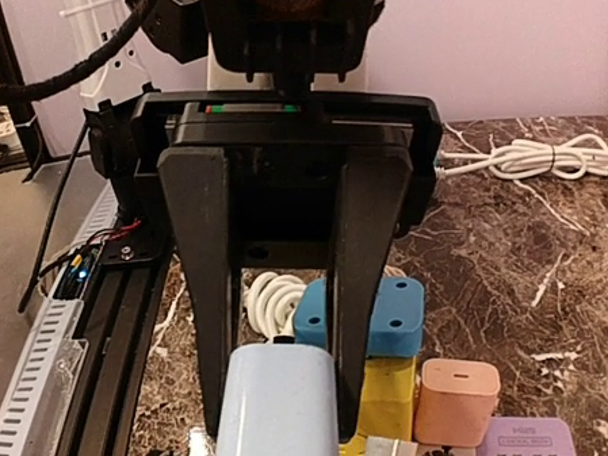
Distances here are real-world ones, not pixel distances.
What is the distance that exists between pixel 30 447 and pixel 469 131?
0.628 metres

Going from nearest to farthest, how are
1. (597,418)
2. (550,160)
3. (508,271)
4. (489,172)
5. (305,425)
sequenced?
(305,425), (597,418), (508,271), (550,160), (489,172)

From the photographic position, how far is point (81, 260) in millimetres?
460

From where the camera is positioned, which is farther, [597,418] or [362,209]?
[597,418]

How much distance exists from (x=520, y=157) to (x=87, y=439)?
508mm

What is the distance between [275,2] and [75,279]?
0.428m

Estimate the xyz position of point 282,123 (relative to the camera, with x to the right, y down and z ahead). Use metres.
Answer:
(-0.006, -0.030, 0.133)

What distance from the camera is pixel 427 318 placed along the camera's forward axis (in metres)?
0.358

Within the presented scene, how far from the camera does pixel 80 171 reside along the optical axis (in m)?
0.641

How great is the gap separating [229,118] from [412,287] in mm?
144

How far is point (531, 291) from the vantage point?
0.365 m

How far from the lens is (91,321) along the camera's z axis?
386mm

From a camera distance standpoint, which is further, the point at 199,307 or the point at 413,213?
the point at 413,213

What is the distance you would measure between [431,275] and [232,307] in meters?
0.306

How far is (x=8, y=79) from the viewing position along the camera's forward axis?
0.589 meters

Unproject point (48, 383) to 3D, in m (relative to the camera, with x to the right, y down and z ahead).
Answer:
(-0.211, 0.127, 0.328)

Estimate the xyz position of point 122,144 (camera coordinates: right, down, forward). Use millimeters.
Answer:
(-175, -82, 421)

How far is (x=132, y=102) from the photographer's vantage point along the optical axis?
0.413 m

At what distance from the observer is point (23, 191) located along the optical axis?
61.4cm

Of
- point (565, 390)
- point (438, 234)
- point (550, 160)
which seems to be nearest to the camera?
point (565, 390)

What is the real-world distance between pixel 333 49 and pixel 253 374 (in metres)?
0.080

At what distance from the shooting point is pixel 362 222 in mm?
123
